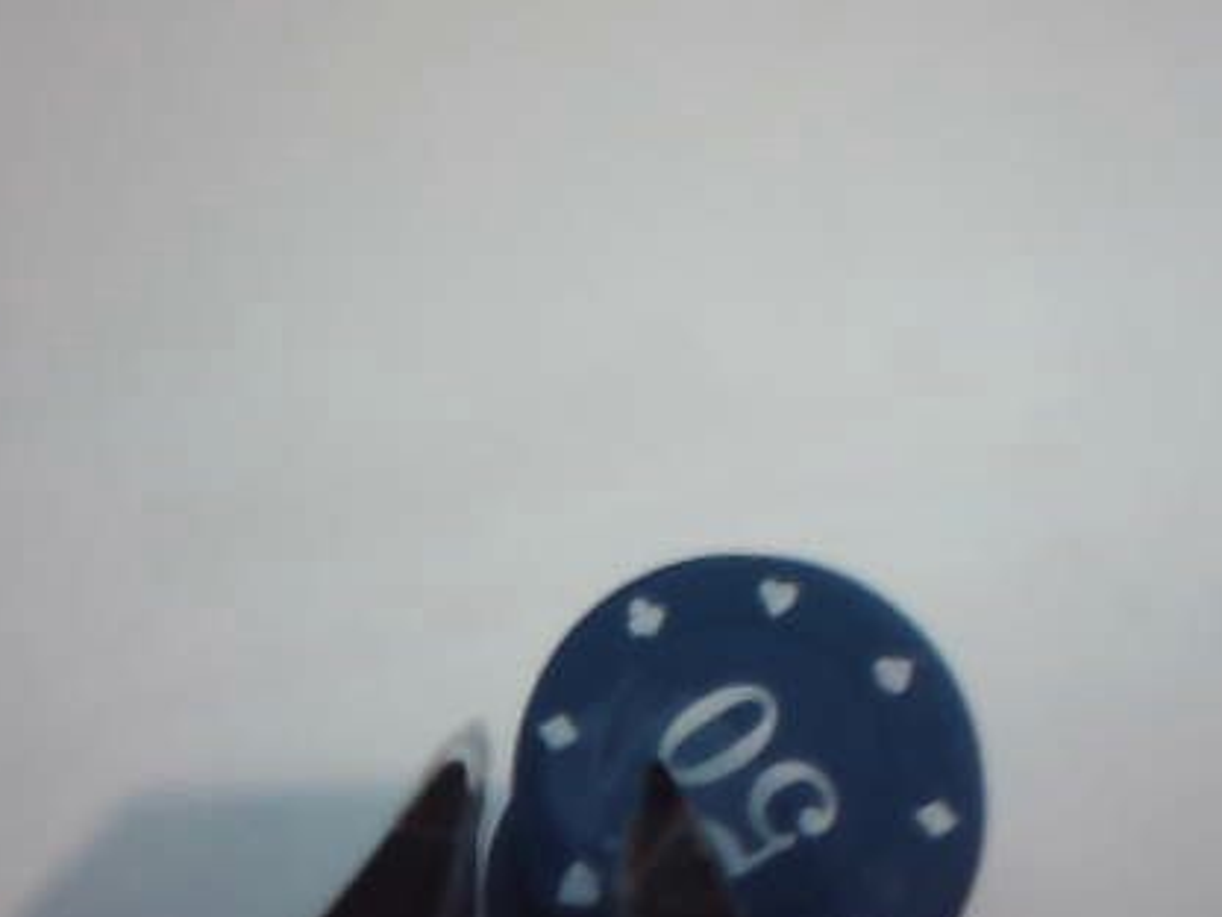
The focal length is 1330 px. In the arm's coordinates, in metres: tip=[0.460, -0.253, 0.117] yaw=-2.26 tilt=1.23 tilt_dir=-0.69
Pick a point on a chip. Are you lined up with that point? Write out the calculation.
Chip: pixel (753, 765)
Spot straight below the gripper: (566, 887)
Offset right in the picture: about 0.015 m
Offset up in the picture: about 0.010 m
Picture right, in the arm's axes = (cos(yaw), sin(yaw)) = (cos(-2.26), sin(-2.26)) = (-0.636, -0.772)
Picture up, in the arm's axes = (-sin(yaw), cos(yaw)) = (0.772, -0.636)
Move = offset right * picture right + offset up * picture up = 0.015 * (-0.636, -0.772) + 0.010 * (0.772, -0.636) = (-0.002, -0.018) m
New position = tip + move = (0.460, -0.253) + (-0.002, -0.018) = (0.458, -0.271) m
Distance to move = sqrt((-0.002)^2 + (-0.018)^2) = 0.018 m
Lined up (within 0.02 m)? 0.018 < 0.02, so yes
